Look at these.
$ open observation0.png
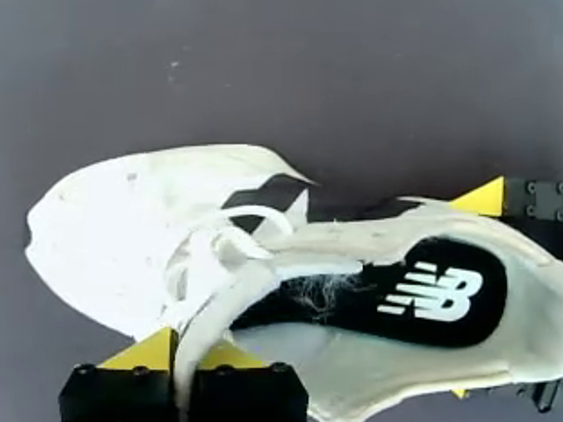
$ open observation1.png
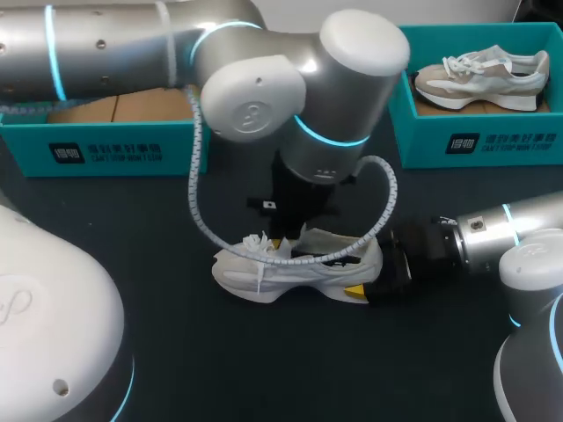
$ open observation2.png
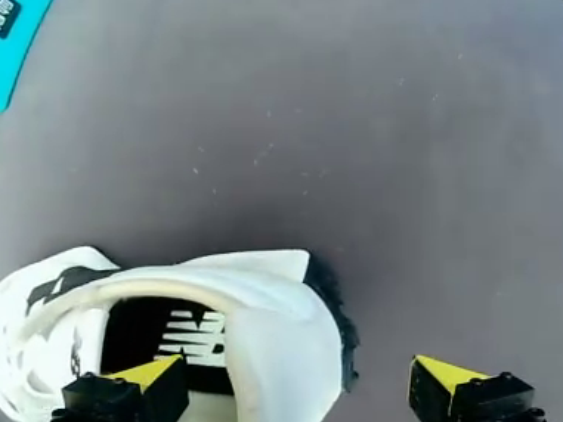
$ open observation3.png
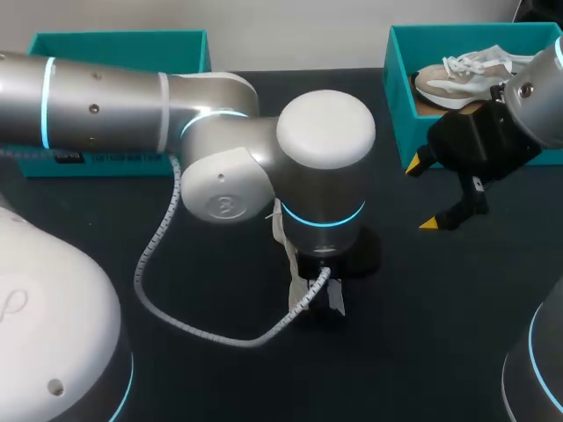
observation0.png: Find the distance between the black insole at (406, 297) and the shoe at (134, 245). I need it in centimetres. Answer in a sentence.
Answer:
The straight-line distance between the black insole at (406, 297) and the shoe at (134, 245) is 14.0 centimetres.
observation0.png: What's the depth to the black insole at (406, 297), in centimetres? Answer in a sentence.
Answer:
Measured from the camera, the black insole at (406, 297) is 19.3 centimetres away.
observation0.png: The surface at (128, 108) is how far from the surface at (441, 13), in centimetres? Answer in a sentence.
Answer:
The surface at (441, 13) and the surface at (128, 108) are 22.0 centimetres apart.
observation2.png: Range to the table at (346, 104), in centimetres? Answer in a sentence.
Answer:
Along the camera's viewing axis, the table at (346, 104) is 19.5 centimetres out.
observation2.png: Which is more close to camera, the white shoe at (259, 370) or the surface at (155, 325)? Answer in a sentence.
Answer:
Depth-wise, of the white shoe at (259, 370) and the surface at (155, 325), the nearer is the white shoe at (259, 370).
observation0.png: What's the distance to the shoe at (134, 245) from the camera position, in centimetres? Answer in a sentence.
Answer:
The range from the camera to the shoe at (134, 245) is 16.3 centimetres.
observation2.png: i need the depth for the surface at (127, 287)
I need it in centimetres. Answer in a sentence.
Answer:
The distance from the camera to the surface at (127, 287) is 10.4 centimetres.
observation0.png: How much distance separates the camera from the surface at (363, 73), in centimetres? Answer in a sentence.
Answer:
The surface at (363, 73) appears at a camera distance of 22.1 centimetres.
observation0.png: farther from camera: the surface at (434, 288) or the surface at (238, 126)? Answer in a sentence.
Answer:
Of the pair the surface at (434, 288) and the surface at (238, 126), the one farther out is the surface at (238, 126).
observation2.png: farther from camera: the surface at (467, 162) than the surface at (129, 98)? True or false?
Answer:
False.
